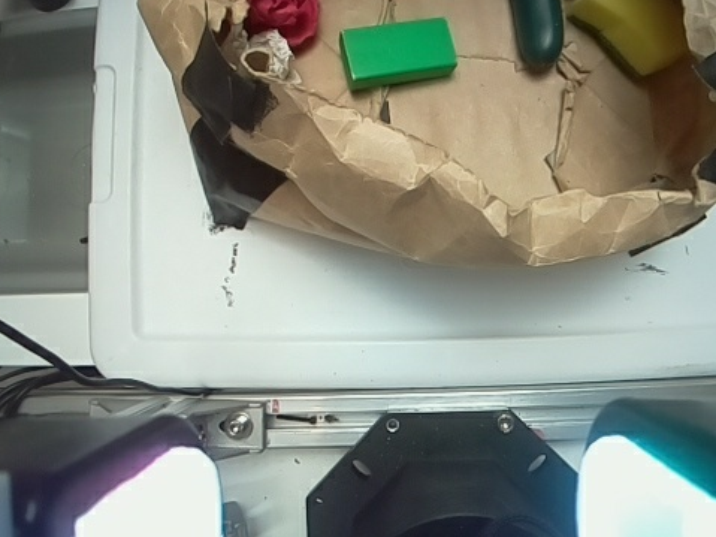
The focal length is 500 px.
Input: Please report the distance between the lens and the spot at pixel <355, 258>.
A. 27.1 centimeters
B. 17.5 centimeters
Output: A.
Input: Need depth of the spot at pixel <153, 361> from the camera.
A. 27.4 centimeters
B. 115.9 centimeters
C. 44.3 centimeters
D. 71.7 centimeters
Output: A.
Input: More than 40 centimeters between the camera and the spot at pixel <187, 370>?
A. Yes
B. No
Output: B.
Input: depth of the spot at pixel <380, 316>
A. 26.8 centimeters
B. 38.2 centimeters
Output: A.
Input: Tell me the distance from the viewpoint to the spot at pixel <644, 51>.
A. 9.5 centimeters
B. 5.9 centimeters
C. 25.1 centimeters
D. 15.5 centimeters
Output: C.
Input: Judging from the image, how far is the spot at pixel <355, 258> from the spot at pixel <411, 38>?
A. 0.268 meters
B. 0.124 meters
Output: B.
